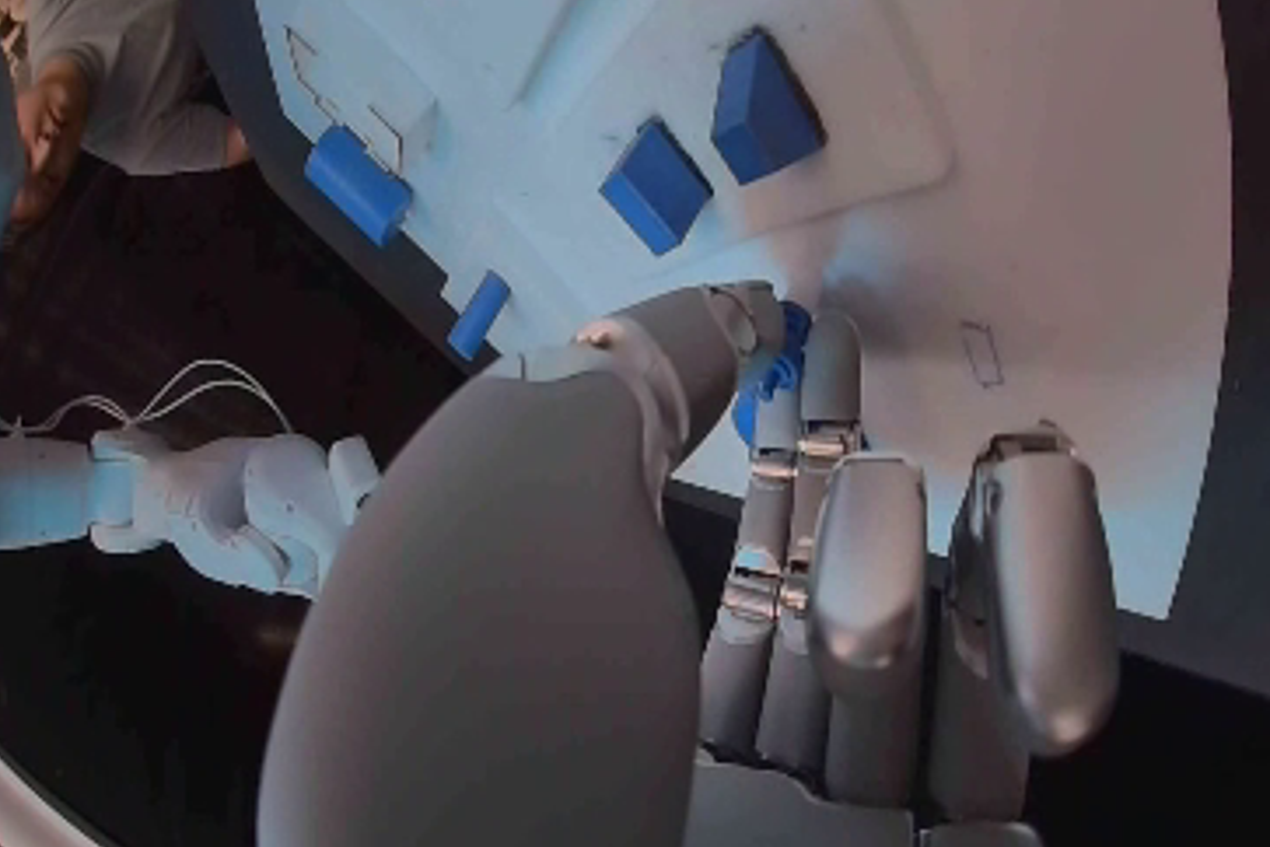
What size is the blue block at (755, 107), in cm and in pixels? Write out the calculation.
True span ≈ 2.2 cm
Edges: (728, 53), (784, 166)
Apparent span = √((784 − 728)² + (166 − 53)²) = 126 px
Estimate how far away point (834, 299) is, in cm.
13.1
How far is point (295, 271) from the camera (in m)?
0.665
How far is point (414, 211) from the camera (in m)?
0.266
